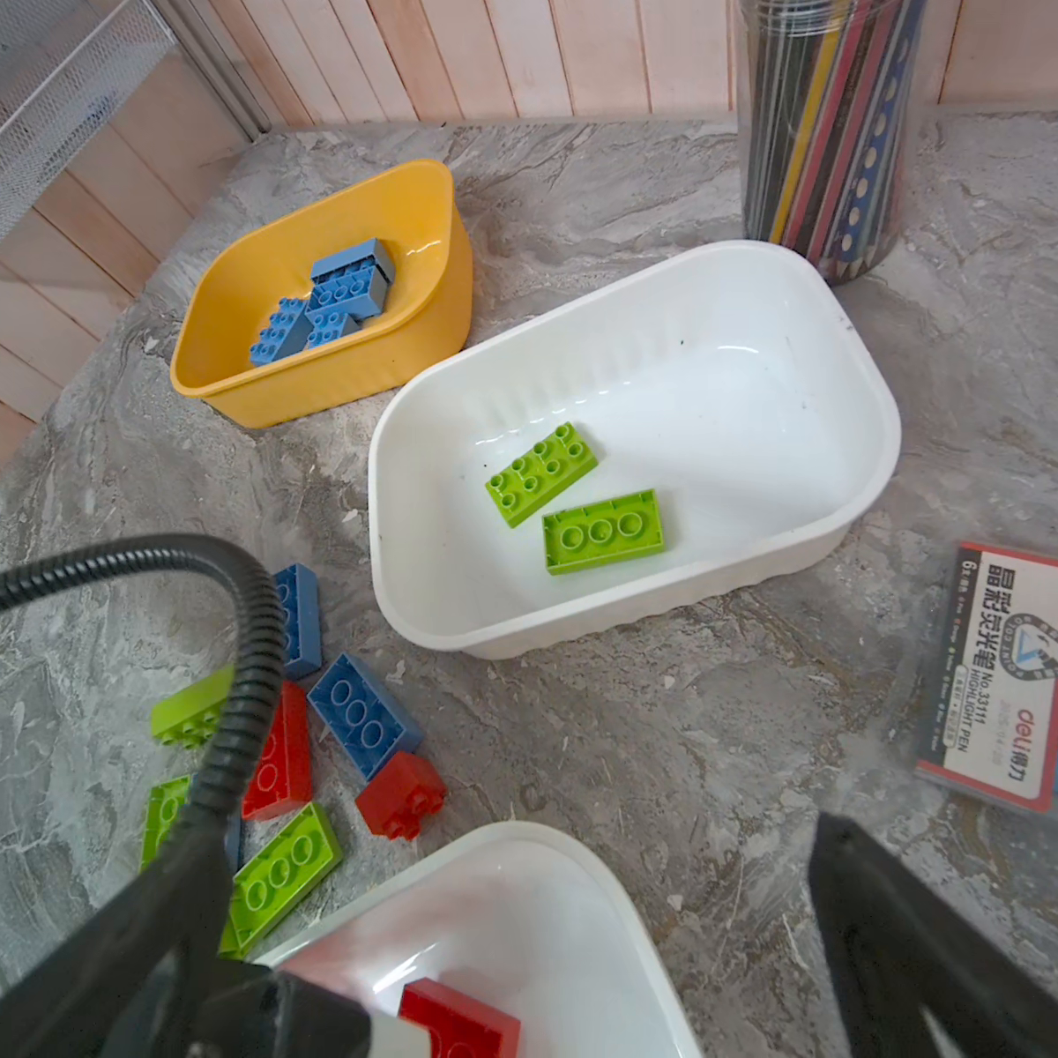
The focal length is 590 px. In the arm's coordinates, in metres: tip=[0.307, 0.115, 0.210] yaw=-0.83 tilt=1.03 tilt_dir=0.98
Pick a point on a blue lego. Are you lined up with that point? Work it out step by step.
Blue lego: at (371, 725)
Where the gripper would land if it went straight down: (675, 868)
Gap right in the image ≈ -0.147 m
Gap up in the image ≈ 0.065 m
Image right, in the arm's axes = (cos(yaw), sin(yaw)) = (cos(-0.83), sin(-0.83)) = (0.675, -0.738)
Image up, in the arm's axes = (-sin(yaw), cos(yaw)) = (0.738, 0.675)
Move = gap right · image right + gap up · image up = -0.147 · (0.675, -0.738) + 0.065 · (0.738, 0.675) = (-0.051, 0.152) m
Target = tip + move = (0.307, 0.115) + (-0.051, 0.152) = (0.256, 0.267) m
Distance to move = √((-0.051)² + 0.152²) = 0.160 m
Lined up (within 0.02 m)? 0.160 ≥ 0.02, so no
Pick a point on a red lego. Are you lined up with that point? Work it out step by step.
Red lego: at (448, 1011)
Where the gripper would land if it went straight down: (675, 868)
Gap right in the image ≈ -0.095 m
Gap up in the image ≈ -0.046 m
Image right, in the arm's axes = (cos(yaw), sin(yaw)) = (cos(-0.83), sin(-0.83)) = (0.675, -0.738)
Image up, in the arm's axes = (-sin(yaw), cos(yaw)) = (0.738, 0.675)
Move = gap right · image right + gap up · image up = -0.095 · (0.675, -0.738) + (-0.046) · (0.738, 0.675) = (-0.098, 0.039) m
Target = tip + move = (0.307, 0.115) + (-0.098, 0.039) = (0.209, 0.154) m
Distance to move = √((-0.098)² + 0.039²) = 0.105 m
Lined up (within 0.02 m)? 0.105 ≥ 0.02, so no
